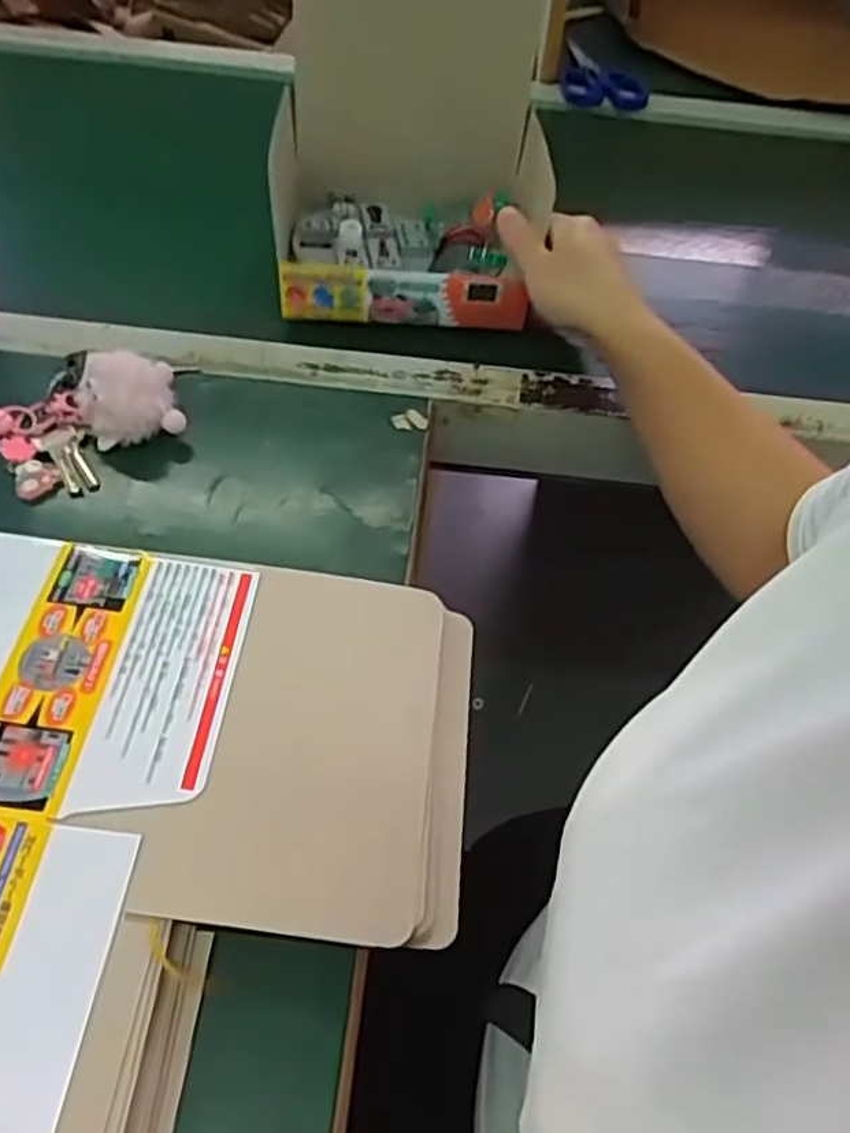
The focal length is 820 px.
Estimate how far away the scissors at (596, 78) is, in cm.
83.7
